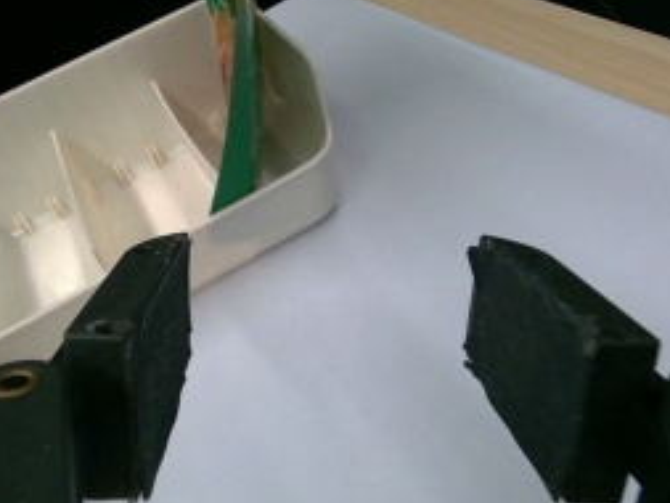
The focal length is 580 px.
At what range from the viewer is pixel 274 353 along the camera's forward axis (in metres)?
0.286

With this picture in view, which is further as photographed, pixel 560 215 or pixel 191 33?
pixel 191 33

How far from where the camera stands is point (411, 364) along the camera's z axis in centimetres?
26.7

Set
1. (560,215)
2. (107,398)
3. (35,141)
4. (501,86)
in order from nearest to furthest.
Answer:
1. (107,398)
2. (560,215)
3. (35,141)
4. (501,86)

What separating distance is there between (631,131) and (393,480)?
23.4 cm

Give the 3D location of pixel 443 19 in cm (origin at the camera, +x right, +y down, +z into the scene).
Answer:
(9.1, -19.8, 49.6)

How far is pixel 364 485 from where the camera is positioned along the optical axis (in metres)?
0.237

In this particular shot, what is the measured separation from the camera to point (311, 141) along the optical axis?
341 mm

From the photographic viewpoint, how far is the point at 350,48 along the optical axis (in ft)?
1.484

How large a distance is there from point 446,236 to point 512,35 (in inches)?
9.23

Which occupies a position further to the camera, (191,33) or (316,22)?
(316,22)

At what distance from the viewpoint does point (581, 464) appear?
7.7 centimetres

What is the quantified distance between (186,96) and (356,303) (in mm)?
191

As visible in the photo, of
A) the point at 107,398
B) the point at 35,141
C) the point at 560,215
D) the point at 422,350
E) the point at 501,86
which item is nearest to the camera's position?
the point at 107,398

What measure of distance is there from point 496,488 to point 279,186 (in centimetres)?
16.3

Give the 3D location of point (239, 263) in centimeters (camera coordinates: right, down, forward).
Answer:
(-5.3, 0.6, 31.6)

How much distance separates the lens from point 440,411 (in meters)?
0.250

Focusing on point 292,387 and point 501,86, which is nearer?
point 292,387

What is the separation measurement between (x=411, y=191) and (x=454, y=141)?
0.048 meters

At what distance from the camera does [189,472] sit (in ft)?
0.834

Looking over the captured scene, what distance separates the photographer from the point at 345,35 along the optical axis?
465 millimetres

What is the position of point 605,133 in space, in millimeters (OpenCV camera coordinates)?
(151, -67, 338)
